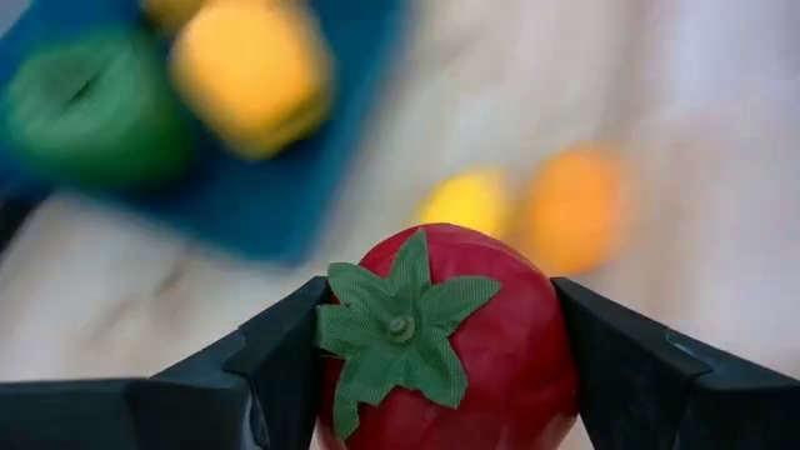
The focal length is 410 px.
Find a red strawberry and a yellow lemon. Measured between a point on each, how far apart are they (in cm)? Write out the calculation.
Red strawberry: at (451, 375), depth ≈ 7.3 cm
Yellow lemon: at (468, 204), depth ≈ 21.8 cm
Gap across the image ≈ 4.8 cm
Depth gap = 21.8 - 7.3 = 14.5 cm
Straight-line distance = sqrt(gap across the image^2 + depth gap^2) = sqrt(4.8^2 + 14.5^2) = 15.3 cm
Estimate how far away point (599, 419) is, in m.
0.082
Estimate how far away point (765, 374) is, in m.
0.060
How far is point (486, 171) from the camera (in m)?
0.273
